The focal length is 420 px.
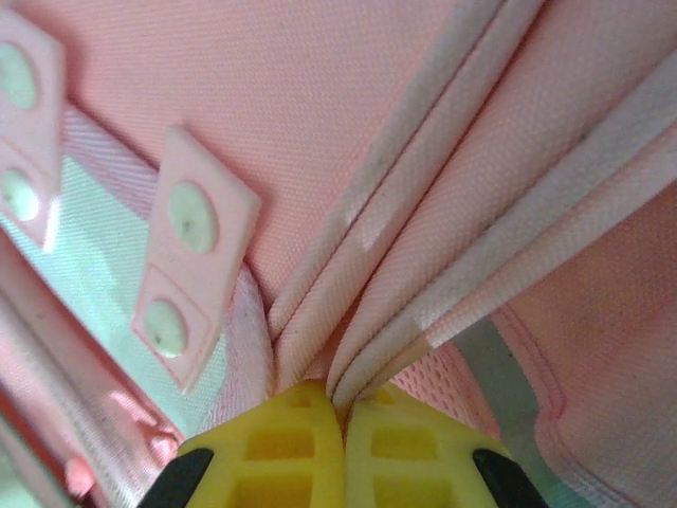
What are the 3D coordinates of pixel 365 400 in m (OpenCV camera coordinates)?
(0.006, 0.028, 0.080)

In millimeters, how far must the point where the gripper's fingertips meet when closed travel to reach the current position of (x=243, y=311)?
30

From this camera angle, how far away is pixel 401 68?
0.067 meters

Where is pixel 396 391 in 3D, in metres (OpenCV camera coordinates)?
(0.012, 0.028, 0.085)

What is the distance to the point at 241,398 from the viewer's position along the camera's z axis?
9.8cm

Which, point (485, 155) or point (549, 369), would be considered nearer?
point (485, 155)

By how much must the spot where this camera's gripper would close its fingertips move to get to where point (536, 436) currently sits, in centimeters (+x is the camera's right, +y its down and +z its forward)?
(4.5, 0.9, 0.2)

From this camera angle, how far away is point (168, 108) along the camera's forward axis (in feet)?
0.303

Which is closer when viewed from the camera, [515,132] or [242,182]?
[515,132]

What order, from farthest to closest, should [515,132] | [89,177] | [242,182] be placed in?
1. [89,177]
2. [242,182]
3. [515,132]

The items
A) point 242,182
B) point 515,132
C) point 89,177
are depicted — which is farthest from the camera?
point 89,177

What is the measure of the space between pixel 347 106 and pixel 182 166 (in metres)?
0.040

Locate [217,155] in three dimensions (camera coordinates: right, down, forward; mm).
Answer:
(-25, -21, 88)

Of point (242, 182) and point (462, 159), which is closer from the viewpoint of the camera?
point (462, 159)

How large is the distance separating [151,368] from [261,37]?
100 millimetres

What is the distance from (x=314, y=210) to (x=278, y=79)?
0.025m

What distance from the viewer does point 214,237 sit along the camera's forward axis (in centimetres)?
9.1

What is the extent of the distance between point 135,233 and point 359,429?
0.075 m

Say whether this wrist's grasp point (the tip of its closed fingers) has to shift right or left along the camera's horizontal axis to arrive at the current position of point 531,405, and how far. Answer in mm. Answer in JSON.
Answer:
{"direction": "right", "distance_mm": 44}

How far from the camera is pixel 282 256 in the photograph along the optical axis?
0.088m

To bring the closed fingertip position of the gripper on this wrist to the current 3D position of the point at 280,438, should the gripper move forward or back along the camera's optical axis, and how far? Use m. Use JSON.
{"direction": "back", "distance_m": 0.022}

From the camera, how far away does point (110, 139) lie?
0.340ft

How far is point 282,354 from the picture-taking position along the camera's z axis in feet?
0.293

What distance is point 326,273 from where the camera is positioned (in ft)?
0.258

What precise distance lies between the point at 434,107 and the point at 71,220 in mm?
107

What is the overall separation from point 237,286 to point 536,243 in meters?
0.064

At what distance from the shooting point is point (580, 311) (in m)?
0.087
